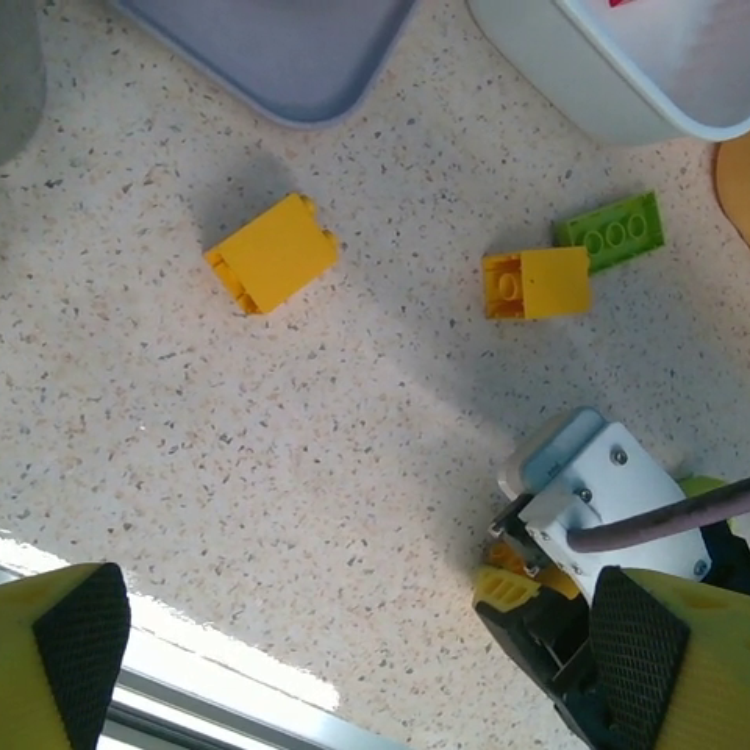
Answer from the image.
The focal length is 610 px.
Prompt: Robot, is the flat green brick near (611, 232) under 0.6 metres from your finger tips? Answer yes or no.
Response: Yes

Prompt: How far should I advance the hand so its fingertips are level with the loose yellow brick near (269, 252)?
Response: About 15.8 centimetres

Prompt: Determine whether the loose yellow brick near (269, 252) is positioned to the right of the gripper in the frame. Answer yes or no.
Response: No

